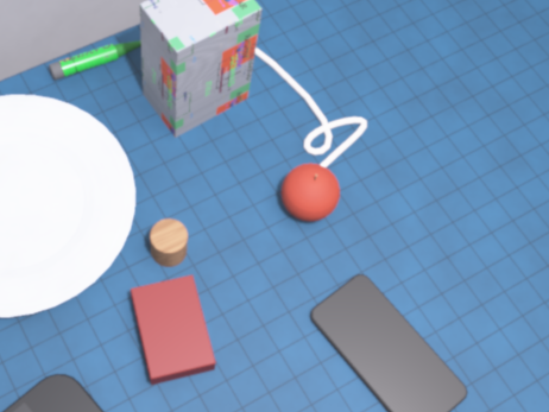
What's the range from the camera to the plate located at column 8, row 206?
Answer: 32.9 inches.
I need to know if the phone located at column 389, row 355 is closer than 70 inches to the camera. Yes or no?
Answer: Yes
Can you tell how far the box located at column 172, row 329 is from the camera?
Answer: About 30.7 inches.
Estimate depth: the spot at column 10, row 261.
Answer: Close to 31.9 inches.
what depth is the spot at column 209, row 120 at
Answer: Its depth is about 35.9 inches.
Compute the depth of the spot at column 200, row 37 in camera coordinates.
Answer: Roughly 30.3 inches from the viewpoint.
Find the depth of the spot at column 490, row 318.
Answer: Somewhere near 33.5 inches.
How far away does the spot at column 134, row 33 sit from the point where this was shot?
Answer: The depth is 37.5 inches.
